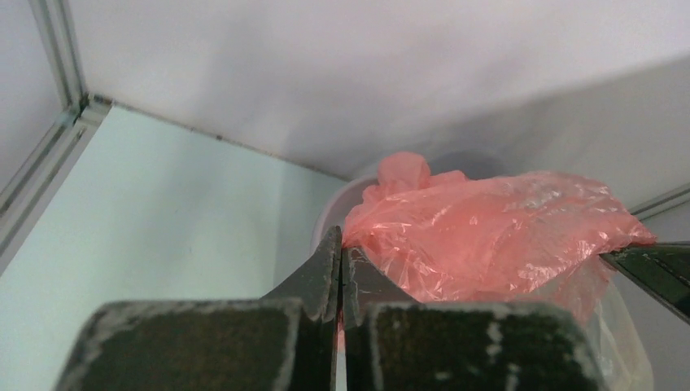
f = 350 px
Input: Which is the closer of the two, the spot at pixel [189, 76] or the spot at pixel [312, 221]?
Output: The spot at pixel [189, 76], it seems.
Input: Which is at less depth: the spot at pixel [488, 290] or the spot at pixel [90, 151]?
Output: The spot at pixel [488, 290].
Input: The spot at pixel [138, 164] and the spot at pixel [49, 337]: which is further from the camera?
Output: The spot at pixel [138, 164] sits farther back.
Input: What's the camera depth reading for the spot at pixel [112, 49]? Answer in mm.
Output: Close to 540 mm.
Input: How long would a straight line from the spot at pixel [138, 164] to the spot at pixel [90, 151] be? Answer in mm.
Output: ~73 mm
